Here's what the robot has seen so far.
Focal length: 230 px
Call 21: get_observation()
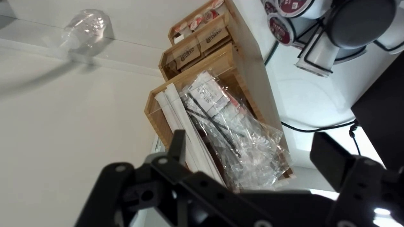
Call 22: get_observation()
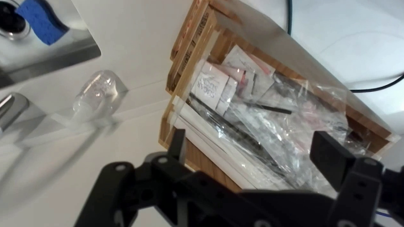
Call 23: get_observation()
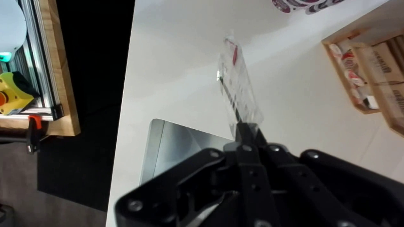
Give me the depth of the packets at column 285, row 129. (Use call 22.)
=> I'd estimate 23.7 centimeters.
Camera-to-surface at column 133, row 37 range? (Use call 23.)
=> 54.3 centimeters or so.
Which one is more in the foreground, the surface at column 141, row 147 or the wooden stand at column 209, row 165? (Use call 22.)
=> It looks like the wooden stand at column 209, row 165 is nearer.
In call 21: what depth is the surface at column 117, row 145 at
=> Around 43.9 centimeters.
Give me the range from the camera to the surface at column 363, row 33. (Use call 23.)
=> 35.3 centimeters, roughly.
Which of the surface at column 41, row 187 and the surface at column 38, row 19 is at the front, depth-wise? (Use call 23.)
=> The surface at column 38, row 19 is nearer the lens.
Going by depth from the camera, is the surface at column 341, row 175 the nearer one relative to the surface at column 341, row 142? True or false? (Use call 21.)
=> true
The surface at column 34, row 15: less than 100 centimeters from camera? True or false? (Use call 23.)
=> true
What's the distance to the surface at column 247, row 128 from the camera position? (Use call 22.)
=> Depth: 26.8 centimeters.
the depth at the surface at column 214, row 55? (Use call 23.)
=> Close to 53.0 centimeters.
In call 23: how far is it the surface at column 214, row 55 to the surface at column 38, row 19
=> Looks like 43.7 centimeters.
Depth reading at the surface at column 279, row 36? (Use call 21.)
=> The surface at column 279, row 36 sits about 31.8 centimeters away.
